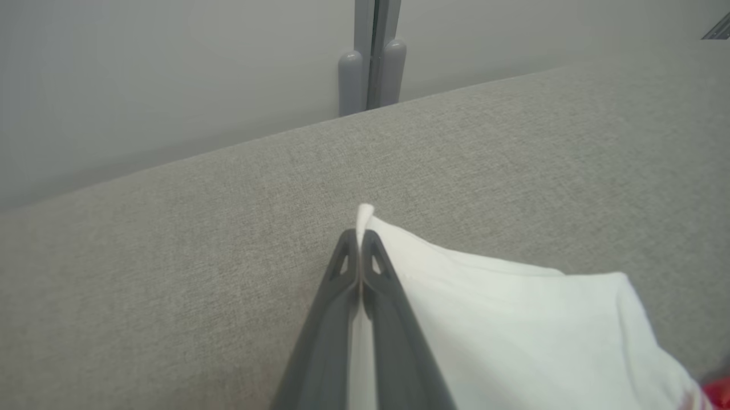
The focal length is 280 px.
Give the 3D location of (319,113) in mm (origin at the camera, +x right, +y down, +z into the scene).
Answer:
(-72, -165, 437)

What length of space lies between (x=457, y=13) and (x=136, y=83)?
16.89 inches

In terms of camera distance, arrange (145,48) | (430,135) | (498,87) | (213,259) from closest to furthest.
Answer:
(213,259)
(430,135)
(498,87)
(145,48)

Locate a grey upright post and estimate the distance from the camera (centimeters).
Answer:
(377, 57), 41.2 centimeters

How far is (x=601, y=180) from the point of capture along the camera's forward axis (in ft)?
0.534

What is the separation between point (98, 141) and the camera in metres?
0.347

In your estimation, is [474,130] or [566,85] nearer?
[474,130]

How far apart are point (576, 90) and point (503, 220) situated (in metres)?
0.148

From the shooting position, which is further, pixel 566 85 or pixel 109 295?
pixel 566 85

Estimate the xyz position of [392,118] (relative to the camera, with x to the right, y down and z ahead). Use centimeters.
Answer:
(1.7, -6.4, 17.9)

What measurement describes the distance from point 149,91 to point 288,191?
0.319 m

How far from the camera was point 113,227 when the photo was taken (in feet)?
0.433

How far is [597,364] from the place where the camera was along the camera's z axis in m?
0.111

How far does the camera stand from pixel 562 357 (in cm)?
11.3

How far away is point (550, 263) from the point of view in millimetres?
136

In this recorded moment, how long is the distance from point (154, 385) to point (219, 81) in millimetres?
366

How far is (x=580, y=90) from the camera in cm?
20.9

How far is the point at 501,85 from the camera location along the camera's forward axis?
8.07 inches
